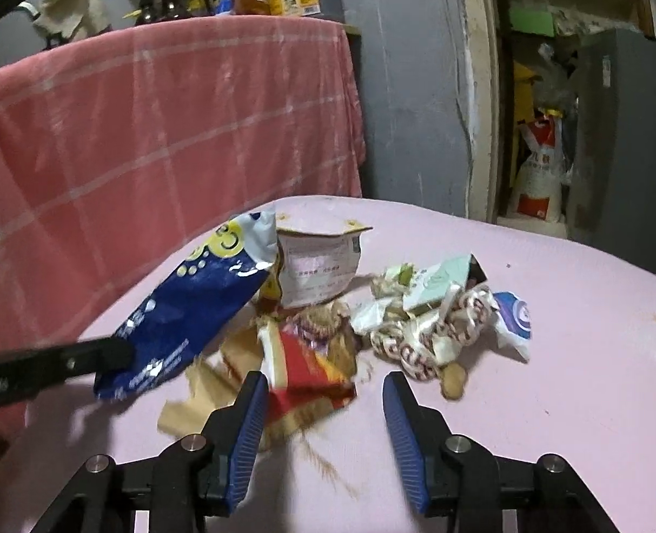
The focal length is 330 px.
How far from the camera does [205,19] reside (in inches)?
11.02

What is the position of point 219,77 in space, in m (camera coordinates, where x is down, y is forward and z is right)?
(-0.220, 0.324, -0.122)

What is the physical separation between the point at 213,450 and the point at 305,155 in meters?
0.47

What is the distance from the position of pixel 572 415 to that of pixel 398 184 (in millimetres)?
627

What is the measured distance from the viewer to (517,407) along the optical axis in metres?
0.13

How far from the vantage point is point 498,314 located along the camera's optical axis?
6.22 inches

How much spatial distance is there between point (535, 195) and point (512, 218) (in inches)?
6.22

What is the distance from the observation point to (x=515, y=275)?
21.3 cm

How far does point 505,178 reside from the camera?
50.91 inches

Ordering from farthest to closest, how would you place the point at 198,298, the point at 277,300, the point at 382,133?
the point at 382,133, the point at 277,300, the point at 198,298

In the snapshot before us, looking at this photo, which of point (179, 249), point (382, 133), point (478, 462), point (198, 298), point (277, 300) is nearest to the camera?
point (478, 462)

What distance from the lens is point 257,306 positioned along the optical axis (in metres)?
0.21

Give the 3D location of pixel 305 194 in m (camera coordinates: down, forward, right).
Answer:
(-0.113, 0.510, -0.034)

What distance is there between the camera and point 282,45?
1.257ft

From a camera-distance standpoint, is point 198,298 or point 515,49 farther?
point 515,49

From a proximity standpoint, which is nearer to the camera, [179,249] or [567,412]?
[567,412]

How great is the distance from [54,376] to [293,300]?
0.15m

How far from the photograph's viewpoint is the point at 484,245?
25.2cm

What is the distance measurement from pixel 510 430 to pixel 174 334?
0.587ft

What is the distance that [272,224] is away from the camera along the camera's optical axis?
0.602 feet

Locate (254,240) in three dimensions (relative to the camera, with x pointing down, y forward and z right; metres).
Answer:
(-0.015, 0.182, -0.041)

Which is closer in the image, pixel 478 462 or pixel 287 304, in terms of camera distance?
pixel 478 462

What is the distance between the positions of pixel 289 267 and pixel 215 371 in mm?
77
